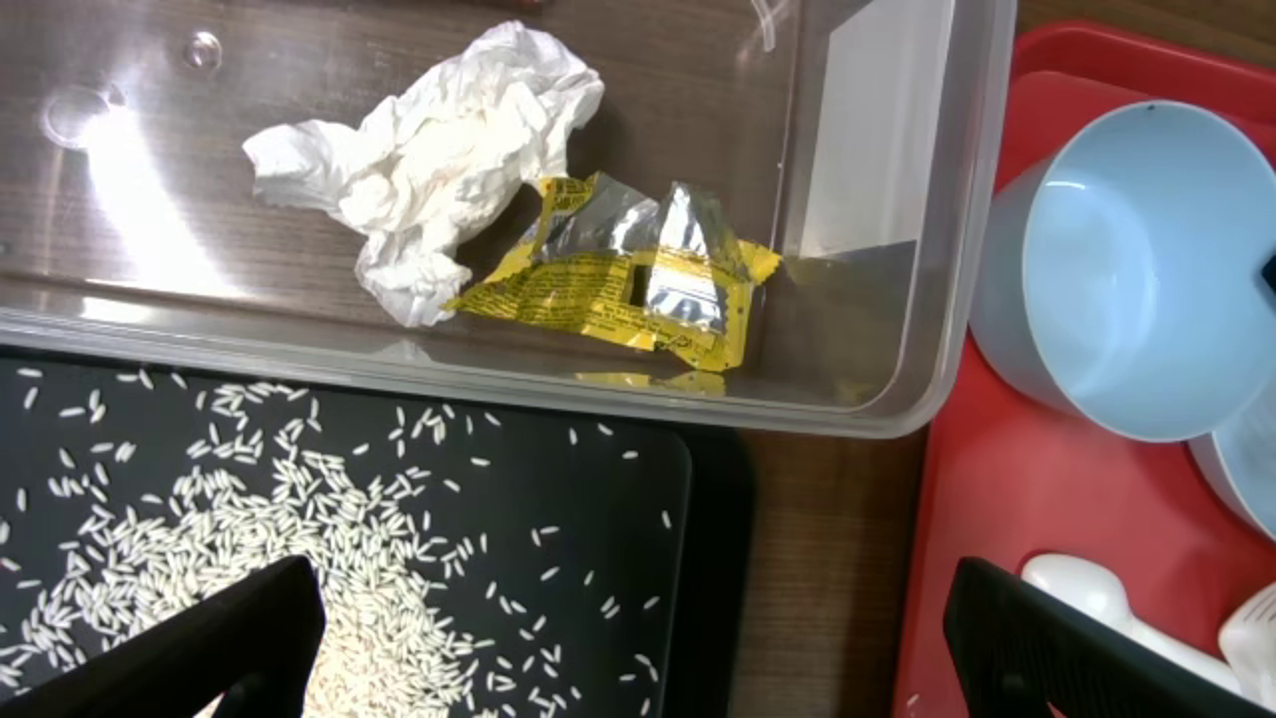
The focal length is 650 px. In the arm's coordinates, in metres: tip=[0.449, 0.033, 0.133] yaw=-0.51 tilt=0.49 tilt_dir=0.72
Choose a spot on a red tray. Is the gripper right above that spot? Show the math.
Red tray: at (1043, 485)
Where the gripper would land: (567, 457)
Gap right in the image ≈ 0.203 m
Gap up in the image ≈ -0.016 m
Image right, in the arm's axes = (cos(yaw), sin(yaw)) = (cos(-0.51), sin(-0.51)) = (0.873, -0.488)
Image up, in the arm's axes = (-sin(yaw), cos(yaw)) = (0.488, 0.873)
Move = gap right · image right + gap up · image up = 0.203 · (0.873, -0.488) + (-0.016) · (0.488, 0.873) = (0.169, -0.113) m
New position = tip + move = (0.449, 0.033) + (0.169, -0.113) = (0.618, -0.080) m
Length of the move = √(0.169² + (-0.113)²) = 0.203 m
Lined up (within 0.02 m)? 0.203 ≥ 0.02, so no
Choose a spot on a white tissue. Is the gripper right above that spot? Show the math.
White tissue: at (413, 178)
Where the gripper would land: (567, 457)
Gap right in the image ≈ -0.049 m
Gap up in the image ≈ 0.088 m
Image right, in the arm's axes = (cos(yaw), sin(yaw)) = (cos(-0.51), sin(-0.51)) = (0.873, -0.488)
Image up, in the arm's axes = (-sin(yaw), cos(yaw)) = (0.488, 0.873)
Move = gap right · image right + gap up · image up = -0.049 · (0.873, -0.488) + 0.088 · (0.488, 0.873) = (0.000, 0.101) m
New position = tip + move = (0.449, 0.033) + (0.000, 0.101) = (0.449, 0.134) m
Length of the move = √(0.000² + 0.101²) = 0.101 m
Lined up (within 0.02 m)? 0.101 ≥ 0.02, so no
